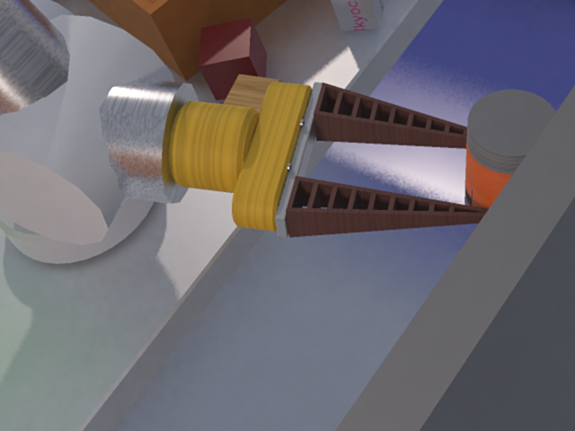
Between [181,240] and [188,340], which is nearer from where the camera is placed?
[181,240]

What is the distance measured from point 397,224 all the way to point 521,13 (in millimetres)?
1198

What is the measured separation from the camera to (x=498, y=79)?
173.7cm

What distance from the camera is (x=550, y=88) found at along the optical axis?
1700mm

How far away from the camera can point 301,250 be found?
166.3 centimetres

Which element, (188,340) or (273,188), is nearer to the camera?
(273,188)

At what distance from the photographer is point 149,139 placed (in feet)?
2.26

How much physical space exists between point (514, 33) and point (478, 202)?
1157mm

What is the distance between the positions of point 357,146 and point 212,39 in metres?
0.85

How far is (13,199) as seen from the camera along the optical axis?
0.73 metres

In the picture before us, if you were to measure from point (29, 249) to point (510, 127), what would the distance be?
38.0 centimetres

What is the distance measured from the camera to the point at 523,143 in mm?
636

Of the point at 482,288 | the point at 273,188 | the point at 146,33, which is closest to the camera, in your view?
the point at 482,288

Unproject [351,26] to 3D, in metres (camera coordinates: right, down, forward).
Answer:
(0.049, -0.143, 0.917)

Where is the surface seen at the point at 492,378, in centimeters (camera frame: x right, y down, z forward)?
(5.8, 4.6, 34.3)

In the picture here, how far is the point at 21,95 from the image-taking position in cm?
69.0

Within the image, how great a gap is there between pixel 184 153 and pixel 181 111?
0.03 meters

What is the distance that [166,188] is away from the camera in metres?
0.71

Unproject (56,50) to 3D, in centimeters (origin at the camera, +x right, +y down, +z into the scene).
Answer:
(-13.4, -9.5, 70.1)

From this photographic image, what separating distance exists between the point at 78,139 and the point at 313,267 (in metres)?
0.97

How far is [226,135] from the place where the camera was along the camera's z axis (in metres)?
0.69

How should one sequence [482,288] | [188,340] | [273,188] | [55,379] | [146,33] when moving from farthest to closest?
[188,340], [146,33], [55,379], [273,188], [482,288]

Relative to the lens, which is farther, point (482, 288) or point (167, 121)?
point (167, 121)
